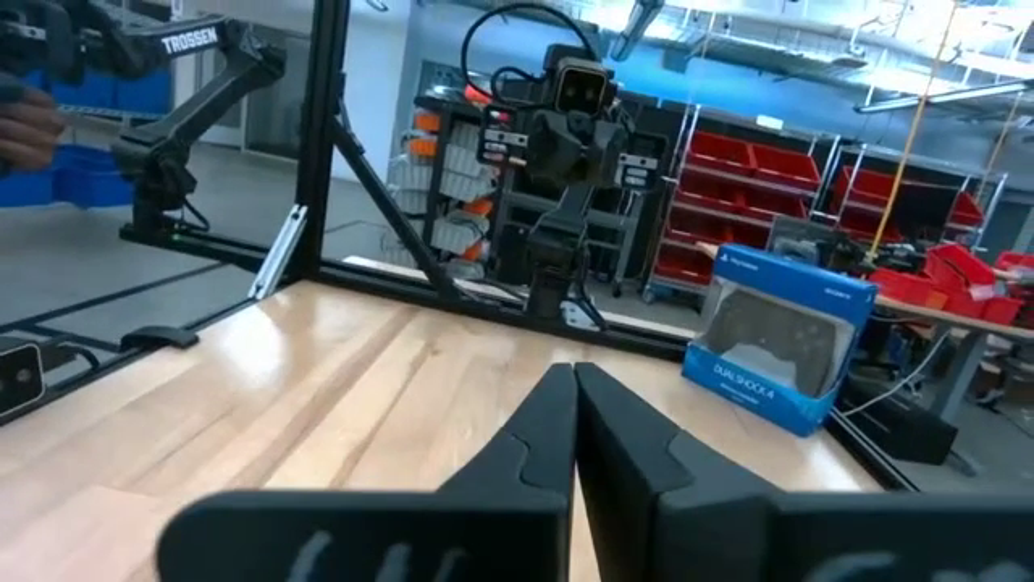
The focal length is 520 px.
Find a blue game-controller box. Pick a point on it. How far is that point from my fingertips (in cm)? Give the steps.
Where the fingertips would meet: pixel (566, 380), depth: about 10.9 cm
Blue game-controller box: pixel (787, 309), depth: about 60.2 cm
Ahead = object depth - fingertip depth = 60.2 - 10.9 = 49.3 cm
Right of the fingertips: about 30.7 cm
Down from the fingertips: about 0.2 cm
Distance = sqrt(ahead^2 + right^2 + down^2) = sqrt(49.3^2 + 30.7^2 + 0.2^2) = 58.1 cm
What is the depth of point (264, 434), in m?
0.398
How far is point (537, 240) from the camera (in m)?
0.721
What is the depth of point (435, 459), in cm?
41.4
